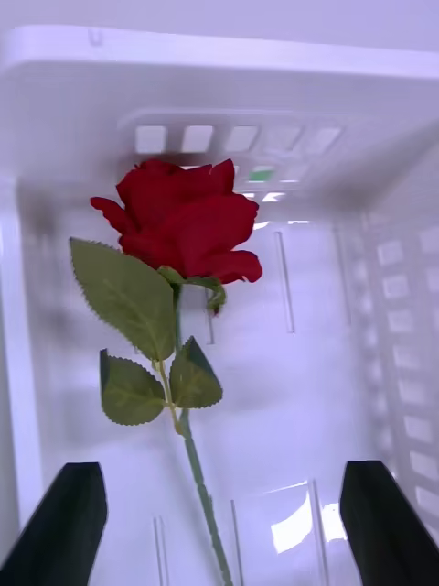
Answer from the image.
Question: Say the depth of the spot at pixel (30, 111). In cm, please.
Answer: 16 centimetres.

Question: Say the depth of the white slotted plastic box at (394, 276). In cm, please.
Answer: 26 centimetres.

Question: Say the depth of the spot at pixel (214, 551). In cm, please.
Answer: 23 centimetres.

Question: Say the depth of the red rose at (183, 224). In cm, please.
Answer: 20 centimetres.

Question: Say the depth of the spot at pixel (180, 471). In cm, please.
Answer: 23 centimetres.

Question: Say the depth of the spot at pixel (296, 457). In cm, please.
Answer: 25 centimetres.

